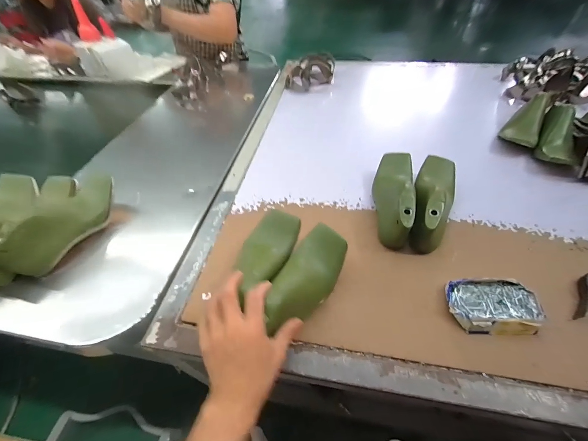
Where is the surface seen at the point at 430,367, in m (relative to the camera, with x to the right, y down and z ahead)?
(0.189, 0.204, 0.361)

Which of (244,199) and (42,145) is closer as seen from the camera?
(244,199)

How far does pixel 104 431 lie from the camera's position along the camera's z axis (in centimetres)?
90.3

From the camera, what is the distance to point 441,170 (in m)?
0.567

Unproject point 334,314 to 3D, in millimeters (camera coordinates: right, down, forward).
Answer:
(66, 153, 423)

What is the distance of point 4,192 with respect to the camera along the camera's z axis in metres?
0.574

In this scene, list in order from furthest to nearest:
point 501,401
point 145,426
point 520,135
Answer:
point 145,426 > point 520,135 > point 501,401

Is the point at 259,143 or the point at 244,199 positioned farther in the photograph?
the point at 259,143

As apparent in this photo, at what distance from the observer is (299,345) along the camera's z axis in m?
0.390

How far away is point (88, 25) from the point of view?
1015mm

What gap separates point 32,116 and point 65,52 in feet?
1.247

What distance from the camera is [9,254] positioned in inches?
17.51

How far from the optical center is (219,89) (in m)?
1.108

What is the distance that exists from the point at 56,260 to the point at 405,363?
2.067ft

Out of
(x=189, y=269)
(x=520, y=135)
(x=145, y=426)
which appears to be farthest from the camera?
(x=145, y=426)

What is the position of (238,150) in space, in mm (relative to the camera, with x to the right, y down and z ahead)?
(-154, -194, 724)

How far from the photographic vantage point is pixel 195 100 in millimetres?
955

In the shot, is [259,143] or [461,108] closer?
[259,143]

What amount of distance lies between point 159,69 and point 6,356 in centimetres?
132.1

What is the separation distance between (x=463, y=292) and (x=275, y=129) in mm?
622

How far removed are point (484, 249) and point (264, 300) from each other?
62.2cm

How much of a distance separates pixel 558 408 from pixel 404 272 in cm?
23.6

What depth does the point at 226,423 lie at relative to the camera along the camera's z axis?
0.254 m
